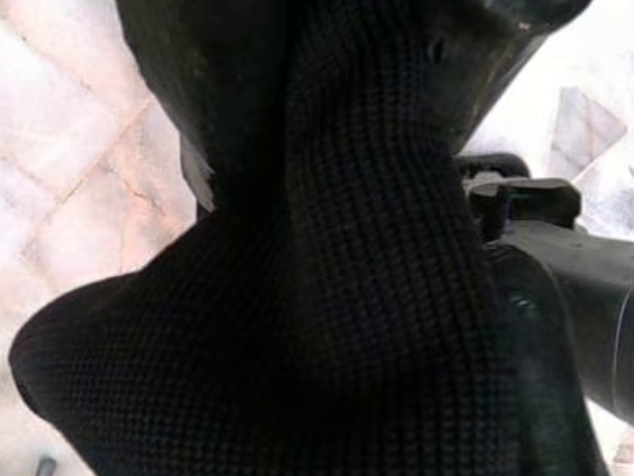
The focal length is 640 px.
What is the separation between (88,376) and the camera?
0.07 m

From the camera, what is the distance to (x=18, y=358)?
0.270 ft

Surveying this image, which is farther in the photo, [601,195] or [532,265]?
[601,195]

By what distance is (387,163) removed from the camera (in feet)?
0.19

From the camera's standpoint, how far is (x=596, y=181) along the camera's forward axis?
2.617 feet

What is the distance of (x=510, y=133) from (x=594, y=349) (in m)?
0.53

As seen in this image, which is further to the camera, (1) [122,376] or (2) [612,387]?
(2) [612,387]

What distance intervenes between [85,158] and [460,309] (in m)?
0.80

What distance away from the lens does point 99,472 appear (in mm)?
67

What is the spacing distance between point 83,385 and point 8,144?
0.81 m

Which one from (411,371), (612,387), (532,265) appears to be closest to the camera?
(411,371)

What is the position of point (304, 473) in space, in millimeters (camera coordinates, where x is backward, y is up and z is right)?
(-56, -21, -1)

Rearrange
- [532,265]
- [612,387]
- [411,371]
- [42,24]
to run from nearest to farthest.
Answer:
1. [411,371]
2. [532,265]
3. [612,387]
4. [42,24]

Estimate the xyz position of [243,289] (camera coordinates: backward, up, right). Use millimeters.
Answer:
(-64, -5, -7)

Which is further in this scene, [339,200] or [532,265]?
[532,265]

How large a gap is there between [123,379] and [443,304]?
32 mm

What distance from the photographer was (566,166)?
790 millimetres

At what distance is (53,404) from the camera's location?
2.86 inches

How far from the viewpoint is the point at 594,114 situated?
77.6 cm

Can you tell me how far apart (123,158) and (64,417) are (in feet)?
2.48

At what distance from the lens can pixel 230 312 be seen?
0.06m

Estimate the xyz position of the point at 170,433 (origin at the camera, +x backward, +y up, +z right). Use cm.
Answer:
(-6.0, -1.9, -1.4)
